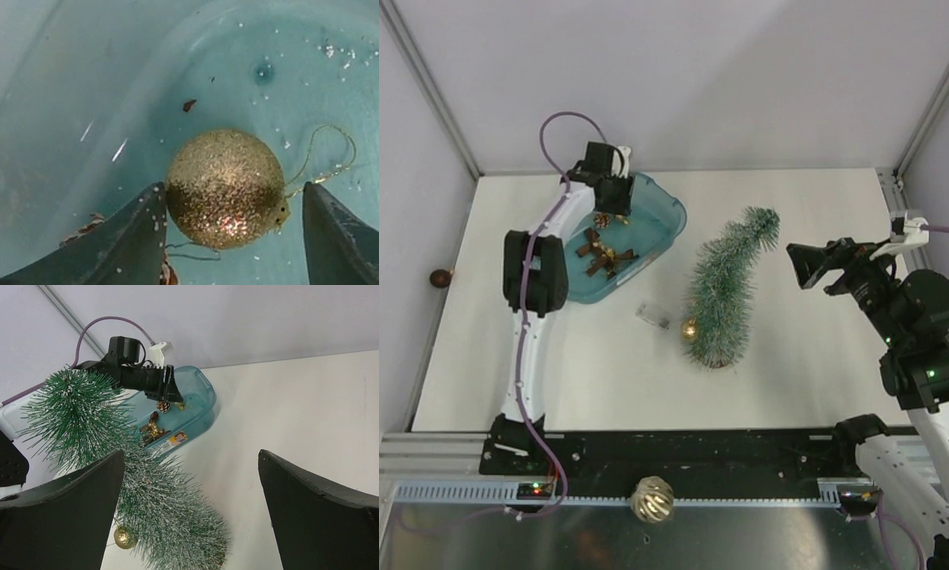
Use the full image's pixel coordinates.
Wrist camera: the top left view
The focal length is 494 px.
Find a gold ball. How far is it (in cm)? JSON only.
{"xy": [225, 189], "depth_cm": 13.8}
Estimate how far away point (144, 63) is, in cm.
16.0
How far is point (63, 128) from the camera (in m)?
0.159
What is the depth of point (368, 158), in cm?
17.9
